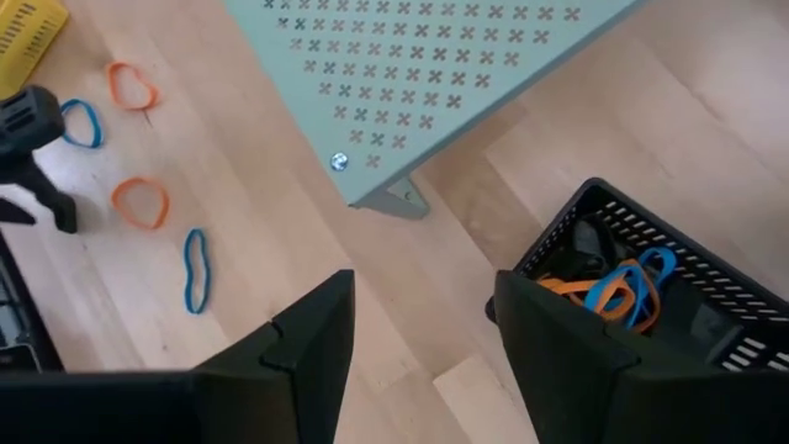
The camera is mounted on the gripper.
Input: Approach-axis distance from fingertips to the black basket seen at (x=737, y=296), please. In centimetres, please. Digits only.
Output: 11.4
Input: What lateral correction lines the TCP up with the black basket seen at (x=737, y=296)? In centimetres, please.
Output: right by 19.9
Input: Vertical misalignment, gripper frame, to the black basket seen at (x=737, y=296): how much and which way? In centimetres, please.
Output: down by 7.3
